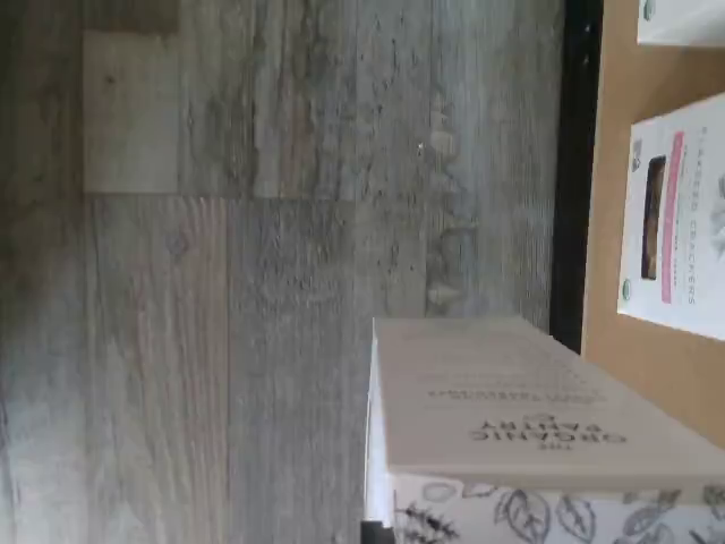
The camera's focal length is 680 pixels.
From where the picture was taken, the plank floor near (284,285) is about 49.0cm away.
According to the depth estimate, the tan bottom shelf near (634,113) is 43.5cm from the camera.
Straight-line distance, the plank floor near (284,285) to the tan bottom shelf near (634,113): 25.9cm.
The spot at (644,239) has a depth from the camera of 40.8cm.
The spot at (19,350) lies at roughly 47.4cm from the camera.
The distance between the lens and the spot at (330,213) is 48.9cm.
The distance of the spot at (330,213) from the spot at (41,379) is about 23.1cm.
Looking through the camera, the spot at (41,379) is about 47.7cm away.
